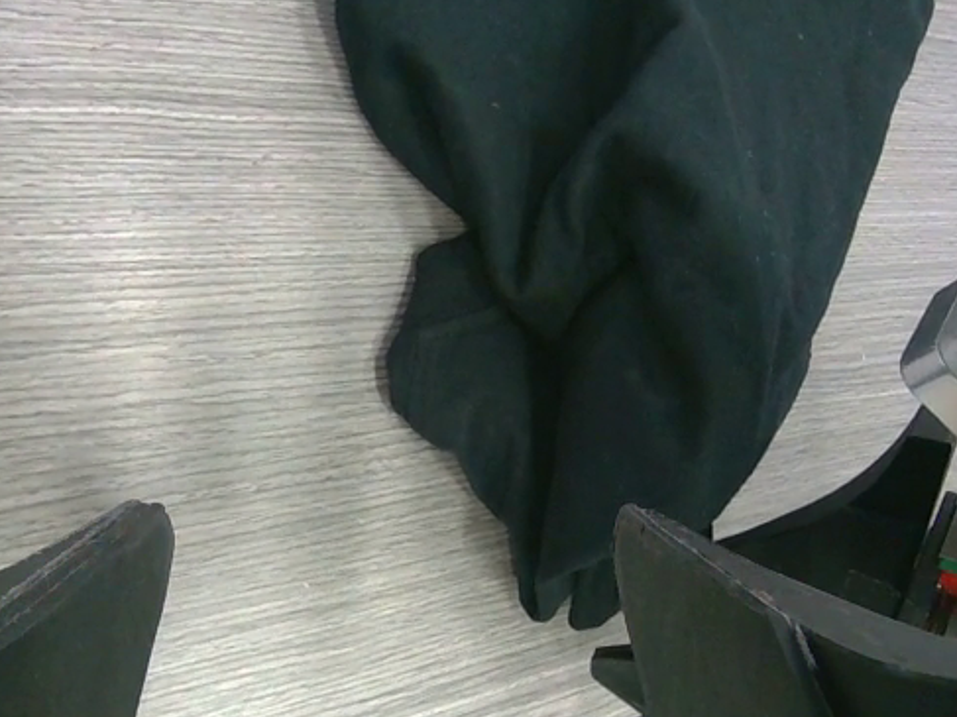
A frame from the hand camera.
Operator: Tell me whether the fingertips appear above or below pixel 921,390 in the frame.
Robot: below
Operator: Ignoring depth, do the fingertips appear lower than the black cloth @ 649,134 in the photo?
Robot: yes
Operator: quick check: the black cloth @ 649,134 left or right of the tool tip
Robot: right
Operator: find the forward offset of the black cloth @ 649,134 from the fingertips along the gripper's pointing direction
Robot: about 0.113 m
